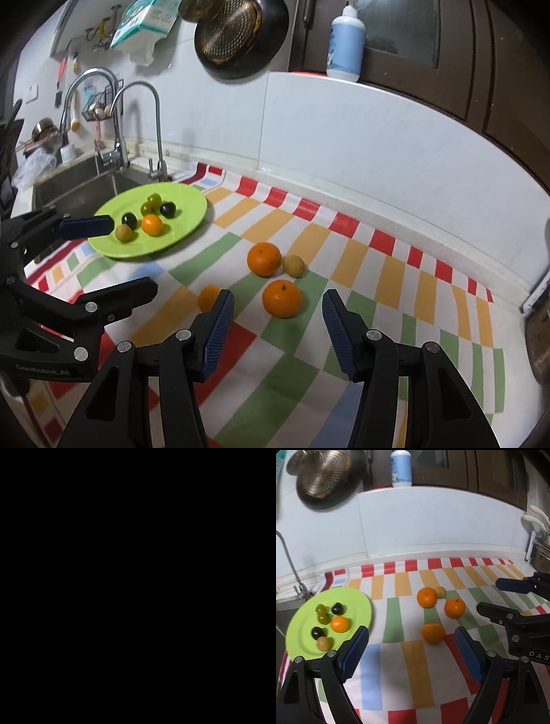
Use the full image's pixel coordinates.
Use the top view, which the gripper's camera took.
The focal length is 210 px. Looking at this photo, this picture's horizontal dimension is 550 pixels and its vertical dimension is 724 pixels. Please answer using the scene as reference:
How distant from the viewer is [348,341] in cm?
7.5

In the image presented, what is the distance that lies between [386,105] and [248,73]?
251 mm

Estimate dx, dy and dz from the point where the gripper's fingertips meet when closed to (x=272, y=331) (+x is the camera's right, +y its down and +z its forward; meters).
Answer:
(-0.007, 0.058, 0.069)

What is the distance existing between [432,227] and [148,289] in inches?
15.93

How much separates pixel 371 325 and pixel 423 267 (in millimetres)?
173

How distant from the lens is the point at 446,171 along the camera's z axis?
0.248m

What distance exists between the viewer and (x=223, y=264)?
0.263 meters

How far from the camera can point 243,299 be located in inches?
8.87

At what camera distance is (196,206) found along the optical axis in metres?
0.333

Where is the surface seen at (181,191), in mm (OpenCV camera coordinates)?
(-185, -89, 371)

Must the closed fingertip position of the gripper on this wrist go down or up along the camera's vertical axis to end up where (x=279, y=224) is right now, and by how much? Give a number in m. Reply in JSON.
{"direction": "up", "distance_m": 0.058}

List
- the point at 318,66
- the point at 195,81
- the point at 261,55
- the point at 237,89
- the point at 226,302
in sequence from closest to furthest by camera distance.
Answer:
1. the point at 226,302
2. the point at 261,55
3. the point at 318,66
4. the point at 237,89
5. the point at 195,81

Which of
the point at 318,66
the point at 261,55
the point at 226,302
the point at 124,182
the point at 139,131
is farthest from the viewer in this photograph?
the point at 139,131

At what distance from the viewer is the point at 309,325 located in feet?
0.683

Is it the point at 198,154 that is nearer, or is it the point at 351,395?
the point at 351,395

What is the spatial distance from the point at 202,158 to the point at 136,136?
0.391 m

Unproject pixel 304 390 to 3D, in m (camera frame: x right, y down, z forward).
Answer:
(0.023, 0.135, 0.151)

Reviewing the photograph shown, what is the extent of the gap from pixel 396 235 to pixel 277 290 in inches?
9.93

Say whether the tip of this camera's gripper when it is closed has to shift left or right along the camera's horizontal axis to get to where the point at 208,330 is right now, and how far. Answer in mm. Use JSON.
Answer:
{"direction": "left", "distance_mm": 31}

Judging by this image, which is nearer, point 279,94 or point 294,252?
point 294,252

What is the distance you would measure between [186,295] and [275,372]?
126mm

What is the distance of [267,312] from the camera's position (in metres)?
0.215

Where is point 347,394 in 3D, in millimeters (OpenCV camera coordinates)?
(64, 144, 148)

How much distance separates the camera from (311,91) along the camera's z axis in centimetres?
29.3

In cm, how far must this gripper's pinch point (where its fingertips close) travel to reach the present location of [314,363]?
10.0

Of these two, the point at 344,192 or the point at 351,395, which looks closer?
the point at 351,395

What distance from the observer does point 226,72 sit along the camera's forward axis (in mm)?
312
